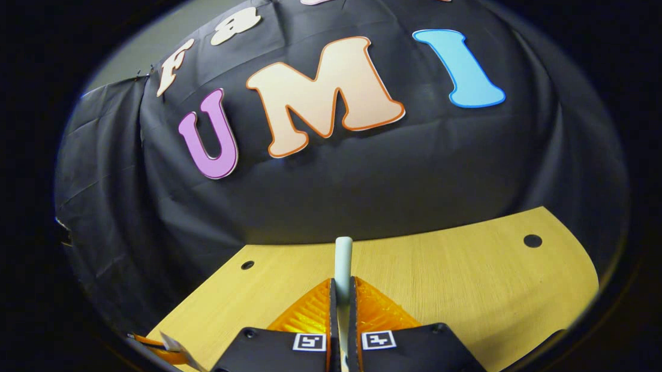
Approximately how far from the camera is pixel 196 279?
2.195 feet

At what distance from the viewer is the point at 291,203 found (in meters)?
0.565

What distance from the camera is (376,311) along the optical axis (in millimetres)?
83

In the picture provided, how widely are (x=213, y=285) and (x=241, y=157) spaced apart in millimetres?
501

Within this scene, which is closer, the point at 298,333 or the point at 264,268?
the point at 298,333

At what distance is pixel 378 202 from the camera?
49.7 centimetres

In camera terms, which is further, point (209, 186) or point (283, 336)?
point (209, 186)

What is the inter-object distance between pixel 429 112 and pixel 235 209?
2.147ft

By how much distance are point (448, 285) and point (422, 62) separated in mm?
570

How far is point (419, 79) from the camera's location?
35.9cm

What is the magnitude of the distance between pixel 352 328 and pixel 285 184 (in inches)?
19.96

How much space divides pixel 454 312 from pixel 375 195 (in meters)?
0.369

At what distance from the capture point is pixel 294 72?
1.401ft

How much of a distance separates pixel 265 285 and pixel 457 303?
474 mm

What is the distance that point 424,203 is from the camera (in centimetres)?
46.1

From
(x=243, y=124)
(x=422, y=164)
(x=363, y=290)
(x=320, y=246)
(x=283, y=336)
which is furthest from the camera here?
(x=320, y=246)

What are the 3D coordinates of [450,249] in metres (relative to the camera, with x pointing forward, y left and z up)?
(0.365, -0.280, -0.166)

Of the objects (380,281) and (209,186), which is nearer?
(380,281)

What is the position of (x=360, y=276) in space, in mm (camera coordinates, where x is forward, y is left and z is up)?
(392, -65, -235)

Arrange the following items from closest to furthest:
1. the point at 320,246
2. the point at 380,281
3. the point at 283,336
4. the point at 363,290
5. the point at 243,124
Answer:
the point at 283,336 < the point at 363,290 < the point at 380,281 < the point at 243,124 < the point at 320,246

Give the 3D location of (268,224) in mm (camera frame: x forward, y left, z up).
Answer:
(614, 213, -144)

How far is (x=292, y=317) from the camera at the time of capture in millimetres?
78

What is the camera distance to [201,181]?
0.539 m
